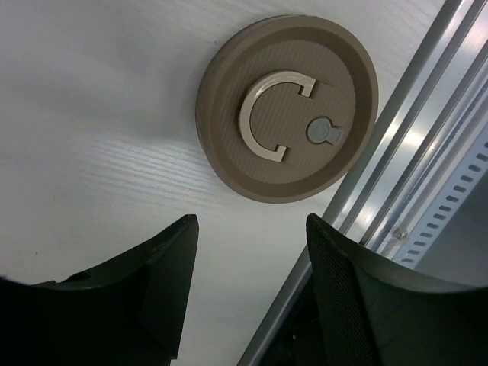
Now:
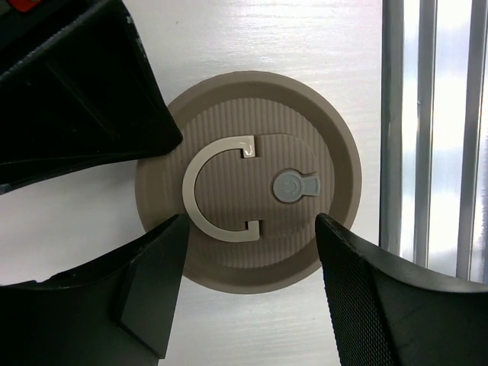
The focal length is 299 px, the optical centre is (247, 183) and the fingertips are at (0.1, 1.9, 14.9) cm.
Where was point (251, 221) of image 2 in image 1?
[281, 146]
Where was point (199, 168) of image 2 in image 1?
[266, 88]
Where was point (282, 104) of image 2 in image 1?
[344, 64]
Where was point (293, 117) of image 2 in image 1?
[347, 78]
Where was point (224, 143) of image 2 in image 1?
[293, 76]
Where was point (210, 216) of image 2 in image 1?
[255, 130]
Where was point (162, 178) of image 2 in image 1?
[230, 83]
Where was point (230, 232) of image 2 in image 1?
[263, 149]
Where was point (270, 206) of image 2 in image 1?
[300, 140]
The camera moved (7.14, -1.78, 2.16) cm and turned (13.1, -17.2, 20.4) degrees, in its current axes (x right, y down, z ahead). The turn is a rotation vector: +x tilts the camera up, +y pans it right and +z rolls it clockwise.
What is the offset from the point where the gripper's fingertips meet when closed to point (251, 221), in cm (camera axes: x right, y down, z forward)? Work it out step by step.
In image 1: (281, 146)
Lens distortion: small
Without the rotation = (281, 146) rotated by (-13.1, 17.2, -20.4) degrees = (372, 186)
Shift in x = 372 − 251 = 121 px
Pixels from centre = 372 − 247 = 125 px
Depth = (focal length × move right − pixels from centre × move ahead) / shift = (299 × 7.14 − 125 × 2.16) / 121 = (2134.86 − 270) / 121 = 1864.86 / 121 = 15.4 cm
Right of the camera = (x − centre x) × depth / focal length = (251 − 247) × 15.4 / 299 = 0.2 cm
Down from the camera = (y − centre y) × depth / focal length = (221 − 183) × 15.4 / 299 = 2.0 cm
From the fingertips = (right, down, depth) − fingertips = (0.2, 2.0, 15.4) − (0.1, 1.9, 14.9) = (0.1, 0.1, 0.5) cm
Between the fingers? yes
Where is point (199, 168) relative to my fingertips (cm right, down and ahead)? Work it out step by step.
In image 1: (266, 88)
Lens distortion: small
Without the rotation = (266, 88) rotated by (-13.1, 17.2, -20.4) degrees = (332, 139)
Shift in x = 332 − 199 = 133 px
Pixels from centre = 332 − 247 = 85 px
Depth = (focal length × move right − pixels from centre × move ahead) / shift = (299 × 7.14 − 85 × 2.16) / 133 = (2134.86 − 183.6) / 133 = 1951.26 / 133 = 14.7 cm
Right of the camera = (x − centre x) × depth / focal length = (199 − 247) × 14.7 / 299 = -2.4 cm
Down from the camera = (y − centre y) × depth / focal length = (168 − 183) × 14.7 / 299 = -0.7 cm
From the fingertips = (right, down, depth) − fingertips = (-2.4, -0.7, 14.7) − (0.1, 1.9, 14.9) = (-2.5, -2.6, -0.2) cm
Between the fingers? no
